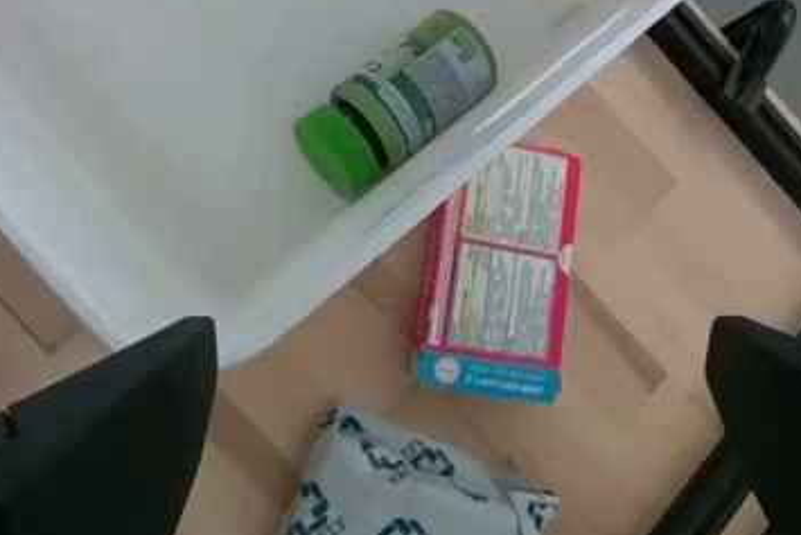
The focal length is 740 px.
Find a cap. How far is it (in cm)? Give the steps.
Pixel: (339, 154)
Edges: (307, 113), (368, 189)
Span in pixels = √((368 − 307)² + (189 − 113)²) = 97 px
Real span ≈ 4.5 cm
Distance from the camera = focal length × real span ÷ span in pixels = 740 × 4.5 ÷ 97 = 34.3 cm
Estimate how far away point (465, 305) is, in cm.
36.9
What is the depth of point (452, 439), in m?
0.375
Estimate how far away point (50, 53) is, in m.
0.340
